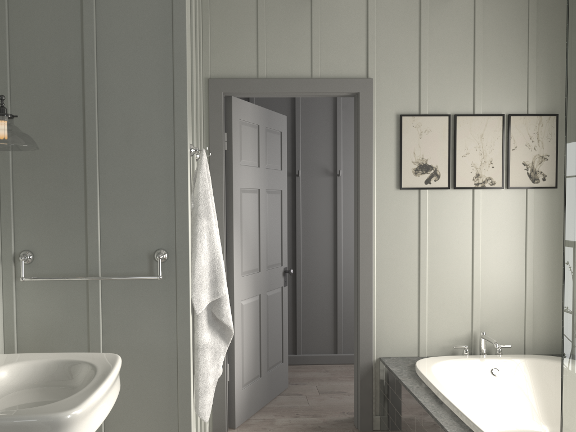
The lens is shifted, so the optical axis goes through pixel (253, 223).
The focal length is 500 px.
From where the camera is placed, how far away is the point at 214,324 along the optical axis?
2.26 m

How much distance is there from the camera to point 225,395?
3.09 metres

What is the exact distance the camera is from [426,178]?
308 centimetres

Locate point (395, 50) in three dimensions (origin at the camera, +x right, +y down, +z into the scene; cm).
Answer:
(87, -106, 306)

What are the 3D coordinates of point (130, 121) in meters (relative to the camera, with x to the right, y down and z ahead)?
(-0.50, -0.41, 2.02)

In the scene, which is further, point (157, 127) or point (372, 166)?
point (372, 166)

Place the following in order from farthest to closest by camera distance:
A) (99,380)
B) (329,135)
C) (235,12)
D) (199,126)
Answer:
1. (329,135)
2. (235,12)
3. (199,126)
4. (99,380)

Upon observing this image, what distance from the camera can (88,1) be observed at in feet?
6.51

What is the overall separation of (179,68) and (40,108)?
1.91 feet

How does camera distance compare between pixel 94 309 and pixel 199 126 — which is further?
pixel 199 126

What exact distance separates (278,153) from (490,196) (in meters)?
1.46

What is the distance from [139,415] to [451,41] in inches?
108

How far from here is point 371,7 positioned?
3.03 meters

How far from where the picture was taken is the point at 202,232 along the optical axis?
2122 millimetres

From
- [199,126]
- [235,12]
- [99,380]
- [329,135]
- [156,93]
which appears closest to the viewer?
[99,380]

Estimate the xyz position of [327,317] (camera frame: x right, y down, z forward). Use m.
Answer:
(0.66, 0.84, 4.43)

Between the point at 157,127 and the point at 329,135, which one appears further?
the point at 329,135

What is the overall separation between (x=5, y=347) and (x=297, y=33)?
233cm

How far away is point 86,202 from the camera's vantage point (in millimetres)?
2014

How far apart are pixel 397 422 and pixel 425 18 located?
240 cm

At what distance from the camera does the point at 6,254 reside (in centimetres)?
201

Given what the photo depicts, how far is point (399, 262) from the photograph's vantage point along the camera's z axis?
3108 mm

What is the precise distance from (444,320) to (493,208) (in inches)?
30.0
